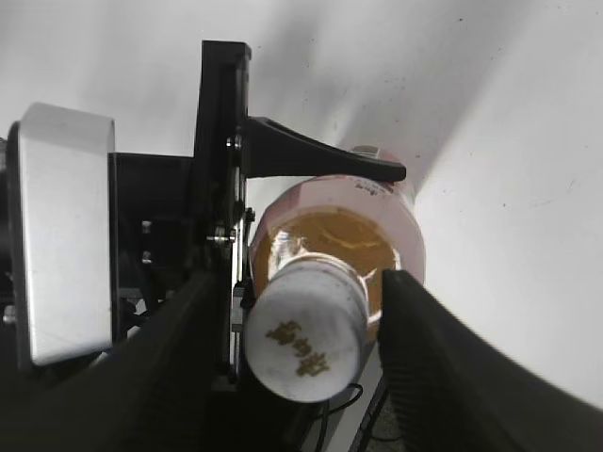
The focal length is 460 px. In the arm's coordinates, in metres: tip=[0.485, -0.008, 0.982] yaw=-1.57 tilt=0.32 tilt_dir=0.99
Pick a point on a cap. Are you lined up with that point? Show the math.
Cap: pixel (306, 340)
Going straight down, the gripper lands at: (299, 305)
Error right in the picture ≈ 0.006 m
Error up in the picture ≈ -0.002 m
Picture right, in the arm's axes = (cos(yaw), sin(yaw)) = (cos(-1.57), sin(-1.57)) = (0.001, -1.000)
Picture up, in the arm's axes = (-sin(yaw), cos(yaw)) = (1.000, 0.001)
Move = error right × picture right + error up × picture up = 0.006 × (0.001, -1.000) + (-0.002) × (1.000, 0.001) = (-0.002, -0.006) m
New position = tip + move = (0.485, -0.008) + (-0.002, -0.006) = (0.483, -0.014) m
Distance to move = √((-0.002)² + (-0.006)²) = 0.006 m
Lined up (within 0.02 m)? 0.006 < 0.02, so yes
